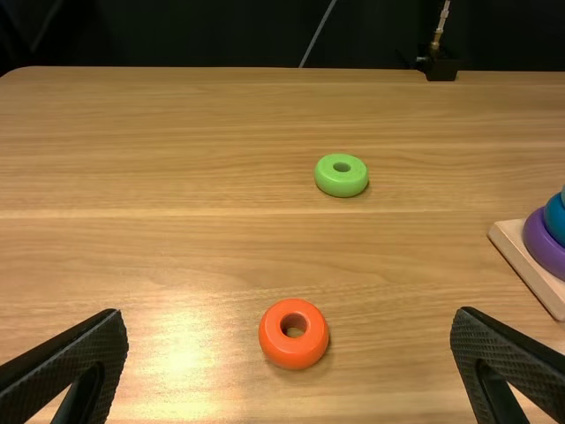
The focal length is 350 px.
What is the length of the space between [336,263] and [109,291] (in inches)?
6.69

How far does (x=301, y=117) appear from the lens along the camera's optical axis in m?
0.449

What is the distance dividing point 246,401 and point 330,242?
0.138m

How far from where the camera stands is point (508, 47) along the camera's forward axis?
0.611 m

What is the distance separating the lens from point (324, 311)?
24.0 centimetres

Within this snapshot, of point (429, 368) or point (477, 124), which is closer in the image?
point (429, 368)

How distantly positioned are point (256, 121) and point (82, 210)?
22.5cm

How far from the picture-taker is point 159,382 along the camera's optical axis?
0.203 m

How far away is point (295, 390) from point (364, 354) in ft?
0.162

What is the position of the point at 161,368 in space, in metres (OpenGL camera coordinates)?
(-0.075, -0.096, -0.208)

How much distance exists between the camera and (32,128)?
41.4cm

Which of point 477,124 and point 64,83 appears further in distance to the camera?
point 64,83

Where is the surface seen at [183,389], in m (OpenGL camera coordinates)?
(-0.060, -0.105, -0.199)

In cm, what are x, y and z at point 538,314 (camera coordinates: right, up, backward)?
(17.9, -7.4, -24.1)

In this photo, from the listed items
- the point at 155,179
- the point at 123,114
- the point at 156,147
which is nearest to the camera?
the point at 155,179

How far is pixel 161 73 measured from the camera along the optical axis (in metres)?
0.545

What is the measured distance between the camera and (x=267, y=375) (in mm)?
207

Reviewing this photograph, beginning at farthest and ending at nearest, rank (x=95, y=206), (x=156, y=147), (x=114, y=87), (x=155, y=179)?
(x=114, y=87) → (x=156, y=147) → (x=155, y=179) → (x=95, y=206)

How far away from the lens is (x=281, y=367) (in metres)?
0.202

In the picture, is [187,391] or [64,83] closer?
[187,391]

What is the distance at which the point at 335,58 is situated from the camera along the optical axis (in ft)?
2.065

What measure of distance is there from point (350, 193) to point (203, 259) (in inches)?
5.77

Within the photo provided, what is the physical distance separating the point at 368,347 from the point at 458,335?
0.509ft
